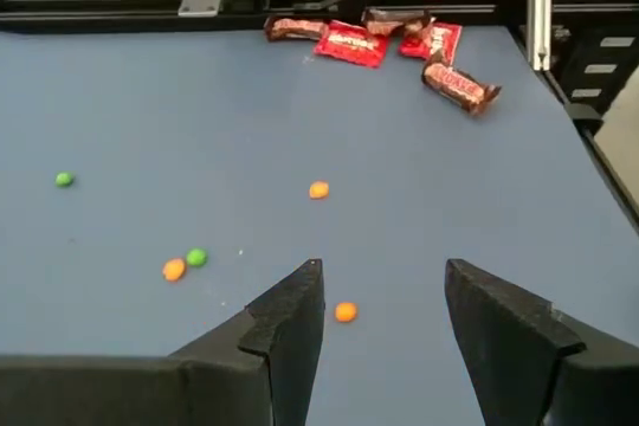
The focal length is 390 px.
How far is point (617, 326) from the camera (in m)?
0.27
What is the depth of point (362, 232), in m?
0.32
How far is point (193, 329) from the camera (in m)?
0.27
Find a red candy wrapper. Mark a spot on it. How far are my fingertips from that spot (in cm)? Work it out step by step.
Where the fingertips would meet: at (386, 283), depth: about 11.0 cm
Red candy wrapper: at (346, 43), depth: about 47.3 cm
Forward = object depth - fingertip depth = 47.3 - 11.0 = 36.3 cm
Right of the fingertips: about -1.6 cm
Down from the fingertips: about -23.4 cm
Distance = sqrt(forward^2 + right^2 + down^2) = sqrt(36.3^2 + (-1.6)^2 + (-23.4)^2) = 43.2 cm
